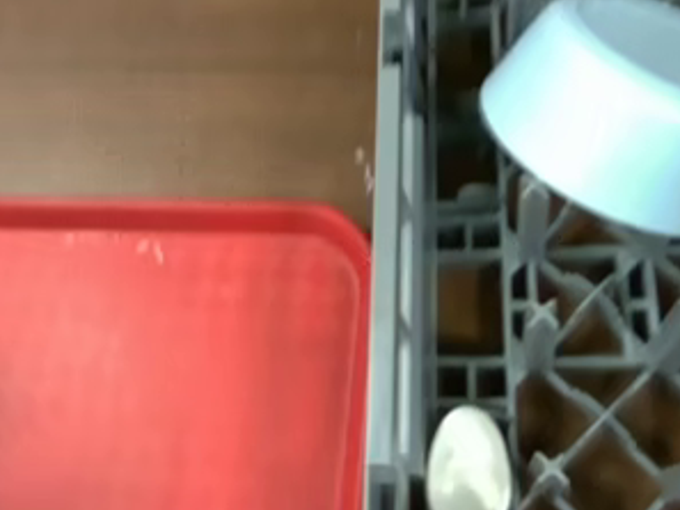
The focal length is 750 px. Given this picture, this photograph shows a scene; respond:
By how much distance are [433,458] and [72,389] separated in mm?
201

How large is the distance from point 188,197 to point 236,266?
0.182ft

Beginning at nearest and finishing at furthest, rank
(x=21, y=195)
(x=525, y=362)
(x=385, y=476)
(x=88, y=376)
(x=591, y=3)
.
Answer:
(x=385, y=476)
(x=591, y=3)
(x=525, y=362)
(x=88, y=376)
(x=21, y=195)

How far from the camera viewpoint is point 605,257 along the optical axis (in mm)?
353

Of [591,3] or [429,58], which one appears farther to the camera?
[429,58]

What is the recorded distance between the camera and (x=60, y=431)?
1.284 ft

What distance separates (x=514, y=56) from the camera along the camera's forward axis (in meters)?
0.304

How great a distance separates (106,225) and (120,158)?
0.153 feet

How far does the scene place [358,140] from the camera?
41.6cm

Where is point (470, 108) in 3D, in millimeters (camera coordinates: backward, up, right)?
(-397, 79, 70)

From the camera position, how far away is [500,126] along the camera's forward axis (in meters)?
0.298

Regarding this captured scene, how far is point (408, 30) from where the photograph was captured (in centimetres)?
34.7

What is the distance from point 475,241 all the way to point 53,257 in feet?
0.784

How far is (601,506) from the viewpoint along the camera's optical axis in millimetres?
326

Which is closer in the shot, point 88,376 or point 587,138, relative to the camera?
point 587,138

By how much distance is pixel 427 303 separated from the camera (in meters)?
0.334

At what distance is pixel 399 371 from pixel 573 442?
0.104 m

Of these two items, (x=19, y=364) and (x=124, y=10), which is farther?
(x=124, y=10)

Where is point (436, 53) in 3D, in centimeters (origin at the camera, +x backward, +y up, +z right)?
(-41.2, 11.4, 5.4)

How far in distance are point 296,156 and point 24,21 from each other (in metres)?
0.238

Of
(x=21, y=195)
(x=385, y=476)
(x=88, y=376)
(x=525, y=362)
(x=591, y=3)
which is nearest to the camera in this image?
(x=385, y=476)

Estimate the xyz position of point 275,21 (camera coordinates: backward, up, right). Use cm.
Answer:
(-45.8, 14.7, -4.0)

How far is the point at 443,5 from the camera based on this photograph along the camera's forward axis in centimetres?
41.9
